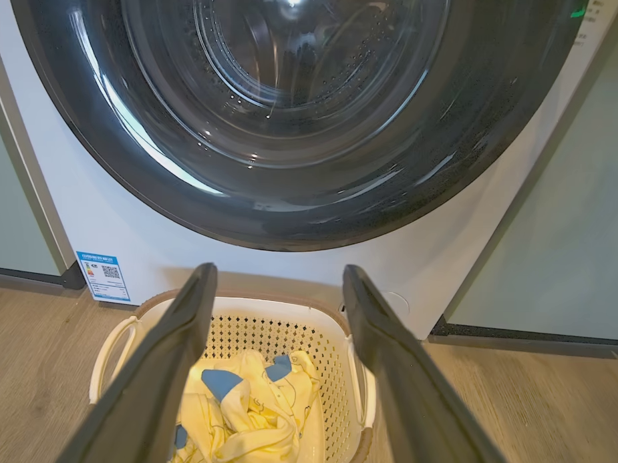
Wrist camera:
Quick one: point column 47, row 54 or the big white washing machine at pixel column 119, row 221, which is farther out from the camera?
the big white washing machine at pixel column 119, row 221
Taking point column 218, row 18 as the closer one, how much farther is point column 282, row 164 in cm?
7.5 centimeters
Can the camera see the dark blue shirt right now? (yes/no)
no
